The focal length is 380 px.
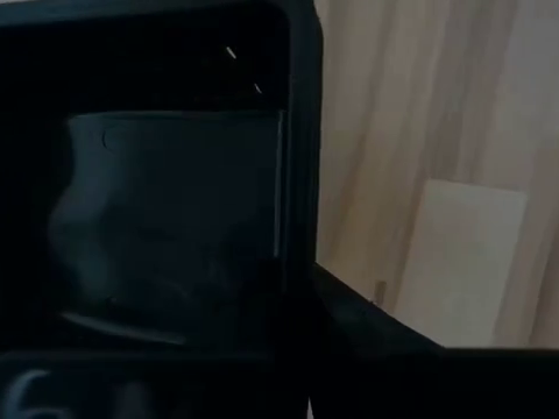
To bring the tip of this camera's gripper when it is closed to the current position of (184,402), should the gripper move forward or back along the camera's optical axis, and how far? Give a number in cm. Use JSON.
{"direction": "back", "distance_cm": 7.5}

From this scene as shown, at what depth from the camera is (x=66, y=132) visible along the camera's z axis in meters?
0.19

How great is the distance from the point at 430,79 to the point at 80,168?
17.6cm

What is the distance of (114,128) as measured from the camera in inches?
7.38

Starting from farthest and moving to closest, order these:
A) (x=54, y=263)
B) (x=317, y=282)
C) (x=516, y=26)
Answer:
(x=54, y=263), (x=516, y=26), (x=317, y=282)

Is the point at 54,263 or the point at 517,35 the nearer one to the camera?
the point at 517,35

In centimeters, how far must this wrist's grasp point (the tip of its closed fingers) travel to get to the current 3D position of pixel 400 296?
8.8

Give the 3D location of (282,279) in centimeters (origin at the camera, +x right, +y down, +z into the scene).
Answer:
(0.1, 1.6, 8.8)

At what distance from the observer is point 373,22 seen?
0.17m

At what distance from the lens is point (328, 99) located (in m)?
0.18

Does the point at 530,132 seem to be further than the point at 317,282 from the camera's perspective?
Yes

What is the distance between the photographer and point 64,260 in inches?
7.81

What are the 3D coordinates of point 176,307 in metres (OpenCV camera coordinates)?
(-0.053, 0.051, 0.191)

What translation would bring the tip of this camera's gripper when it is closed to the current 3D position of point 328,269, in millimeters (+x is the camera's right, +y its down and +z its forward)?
(19, 9, 73)

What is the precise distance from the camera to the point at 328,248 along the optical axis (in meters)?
0.18

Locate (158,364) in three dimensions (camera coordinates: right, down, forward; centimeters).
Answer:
(-1.1, 1.4, 3.4)

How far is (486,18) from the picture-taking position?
16.2 centimetres

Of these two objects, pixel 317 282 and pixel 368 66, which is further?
pixel 368 66

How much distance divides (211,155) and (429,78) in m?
0.10

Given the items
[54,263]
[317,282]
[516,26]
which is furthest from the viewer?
[54,263]

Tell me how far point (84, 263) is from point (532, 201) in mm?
218

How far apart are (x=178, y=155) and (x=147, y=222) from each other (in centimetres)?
3.9

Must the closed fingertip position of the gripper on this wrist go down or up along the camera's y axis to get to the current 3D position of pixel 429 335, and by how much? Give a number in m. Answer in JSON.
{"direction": "down", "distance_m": 0.038}

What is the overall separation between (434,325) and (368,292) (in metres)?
0.03

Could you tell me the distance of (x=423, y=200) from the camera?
17.3 centimetres

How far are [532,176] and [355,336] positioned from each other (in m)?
0.14

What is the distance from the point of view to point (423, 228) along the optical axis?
0.570 feet
